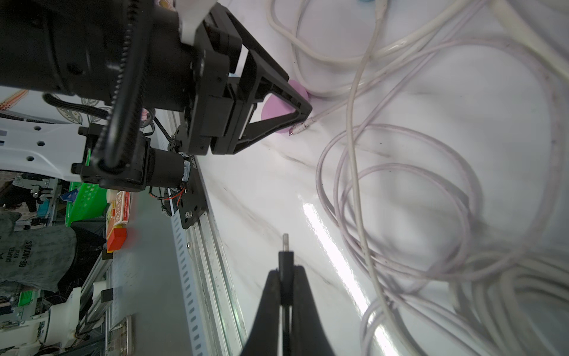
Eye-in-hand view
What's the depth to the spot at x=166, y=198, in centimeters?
It's 35.8 centimeters away.
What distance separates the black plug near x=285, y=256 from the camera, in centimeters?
The camera is 8.8 centimeters from the black plug near x=285, y=256.
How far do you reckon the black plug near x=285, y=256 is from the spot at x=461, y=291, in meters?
I'd say 0.120 meters.
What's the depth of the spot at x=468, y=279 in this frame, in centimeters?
It's 11.8 centimeters away.
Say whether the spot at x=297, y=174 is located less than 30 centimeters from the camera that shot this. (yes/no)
Yes.
